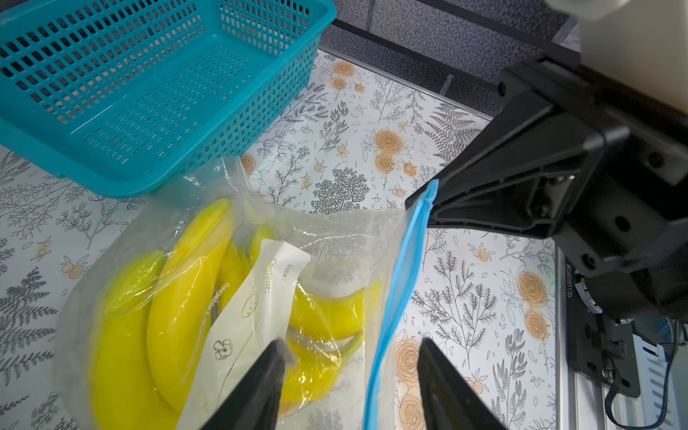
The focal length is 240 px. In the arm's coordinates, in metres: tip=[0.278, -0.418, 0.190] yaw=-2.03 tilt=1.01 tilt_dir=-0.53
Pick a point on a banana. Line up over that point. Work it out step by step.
Banana: pixel (180, 315)
Going straight down, the gripper lands at: (329, 360)
Error right in the picture ≈ -0.109 m
Error up in the picture ≈ 0.023 m
Picture right, in the arm's axes = (cos(yaw), sin(yaw)) = (cos(-2.03), sin(-2.03)) = (-0.443, -0.896)
Picture up, in the arm's axes = (-sin(yaw), cos(yaw)) = (0.896, -0.443)
Move = error right × picture right + error up × picture up = -0.109 × (-0.443, -0.896) + 0.023 × (0.896, -0.443) = (0.069, 0.087) m
New position = tip + move = (0.278, -0.418) + (0.069, 0.087) = (0.347, -0.331) m
Distance to move = √(0.069² + 0.087²) = 0.111 m
Lined up before moving (within 0.02 m)? 0.111 ≥ 0.02, so no
